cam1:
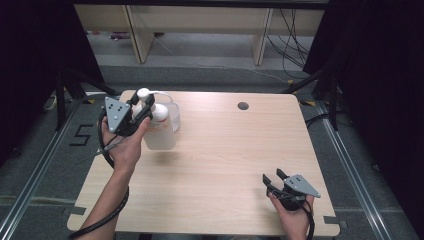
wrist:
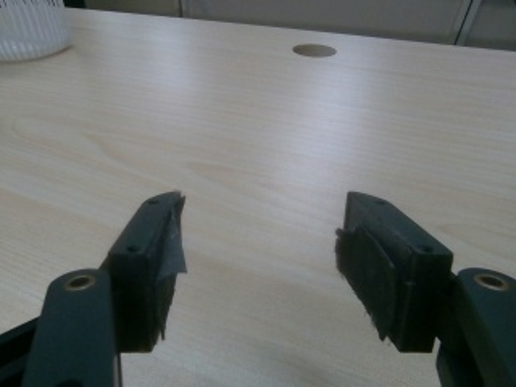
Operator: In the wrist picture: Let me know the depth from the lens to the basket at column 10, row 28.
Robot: 372 mm.
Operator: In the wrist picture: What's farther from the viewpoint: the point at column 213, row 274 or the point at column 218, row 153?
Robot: The point at column 218, row 153.
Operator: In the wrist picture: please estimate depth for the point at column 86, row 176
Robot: 225 mm.
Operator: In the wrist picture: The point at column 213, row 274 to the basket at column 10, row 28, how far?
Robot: 400 mm.
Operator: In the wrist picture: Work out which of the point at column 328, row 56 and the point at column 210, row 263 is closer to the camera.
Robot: The point at column 210, row 263.
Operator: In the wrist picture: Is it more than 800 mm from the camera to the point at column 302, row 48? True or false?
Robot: False.
